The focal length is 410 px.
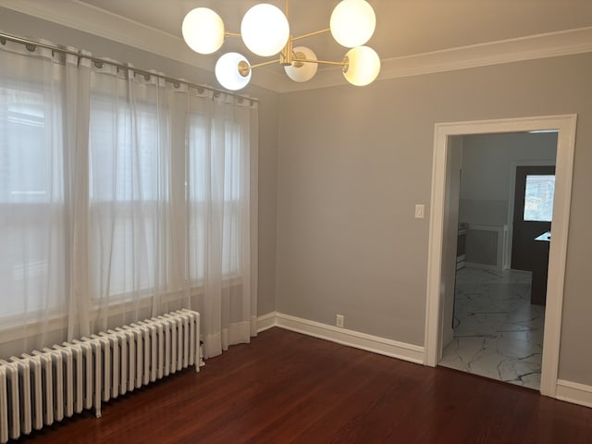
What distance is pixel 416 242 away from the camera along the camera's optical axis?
3.62 m

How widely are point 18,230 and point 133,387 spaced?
1.32 metres

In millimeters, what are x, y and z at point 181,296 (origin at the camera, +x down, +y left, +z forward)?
(621, 953, 3420)

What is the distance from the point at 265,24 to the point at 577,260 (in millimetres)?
2755

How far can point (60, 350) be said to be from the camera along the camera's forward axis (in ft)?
8.31

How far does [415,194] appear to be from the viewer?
360 centimetres

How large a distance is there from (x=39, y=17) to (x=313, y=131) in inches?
95.3

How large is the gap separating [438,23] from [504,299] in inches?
177

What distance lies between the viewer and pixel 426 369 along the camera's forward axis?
139 inches

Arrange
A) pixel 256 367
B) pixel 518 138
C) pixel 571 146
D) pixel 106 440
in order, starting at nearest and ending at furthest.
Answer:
pixel 106 440 → pixel 571 146 → pixel 256 367 → pixel 518 138

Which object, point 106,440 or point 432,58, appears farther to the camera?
point 432,58

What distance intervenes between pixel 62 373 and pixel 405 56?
3450 mm

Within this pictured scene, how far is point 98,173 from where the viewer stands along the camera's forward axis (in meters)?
2.80

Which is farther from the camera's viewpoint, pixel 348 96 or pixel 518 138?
pixel 518 138

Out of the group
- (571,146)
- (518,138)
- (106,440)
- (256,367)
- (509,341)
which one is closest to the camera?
(106,440)

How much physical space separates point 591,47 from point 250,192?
2.88m

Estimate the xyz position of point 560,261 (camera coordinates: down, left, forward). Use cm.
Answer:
(29, -193, 300)

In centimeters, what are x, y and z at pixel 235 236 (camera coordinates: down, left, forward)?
(14, 57, 386)

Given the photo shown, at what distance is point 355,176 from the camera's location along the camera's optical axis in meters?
3.92

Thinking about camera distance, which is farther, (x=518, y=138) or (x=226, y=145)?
(x=518, y=138)

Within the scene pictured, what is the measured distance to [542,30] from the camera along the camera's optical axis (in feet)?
9.25

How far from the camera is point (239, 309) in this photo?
3961 millimetres

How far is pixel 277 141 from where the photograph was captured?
439 centimetres
